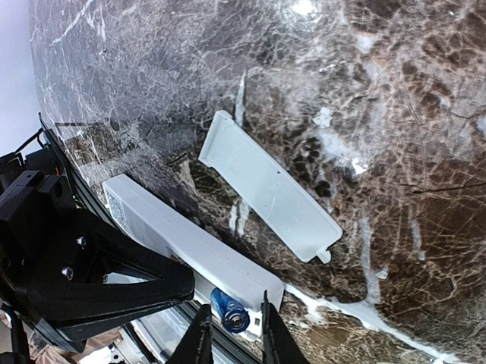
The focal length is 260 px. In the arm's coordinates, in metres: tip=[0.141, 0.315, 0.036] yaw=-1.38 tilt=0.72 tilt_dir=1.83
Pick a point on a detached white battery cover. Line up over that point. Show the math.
Detached white battery cover: at (289, 210)
Spot straight below the gripper: (236, 314)
Error right in the picture ≈ 0.002 m
Error up in the picture ≈ 0.039 m
Picture right, in the arm's axes = (cos(yaw), sin(yaw)) = (cos(-1.38), sin(-1.38)) = (0.190, -0.982)
Picture up, in the arm's axes = (-sin(yaw), cos(yaw)) = (0.982, 0.190)
Move = error right · picture right + error up · picture up = 0.002 · (0.190, -0.982) + 0.039 · (0.982, 0.190) = (0.039, 0.005) m
Goal = tip + move = (0.141, 0.315) + (0.039, 0.005) = (0.180, 0.320) m
Distance to move = √(0.039² + 0.005²) = 0.039 m
Lined up before the move (within 0.02 m)? 0.039 ≥ 0.02, so no
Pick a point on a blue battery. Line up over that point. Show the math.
Blue battery: at (233, 315)
Spot straight below the gripper: (236, 314)
Error right in the picture ≈ 0.000 m
Error up in the picture ≈ 0.003 m
Picture right, in the arm's axes = (cos(yaw), sin(yaw)) = (cos(-1.38), sin(-1.38)) = (0.190, -0.982)
Picture up, in the arm's axes = (-sin(yaw), cos(yaw)) = (0.982, 0.190)
Move = error right · picture right + error up · picture up = 0.000 · (0.190, -0.982) + 0.003 · (0.982, 0.190) = (0.003, 0.001) m
Goal = tip + move = (0.141, 0.315) + (0.003, 0.001) = (0.144, 0.316) m
Distance to move = √(0.003² + 0.001²) = 0.003 m
Lined up before the move (within 0.02 m)? 0.003 < 0.02, so yes
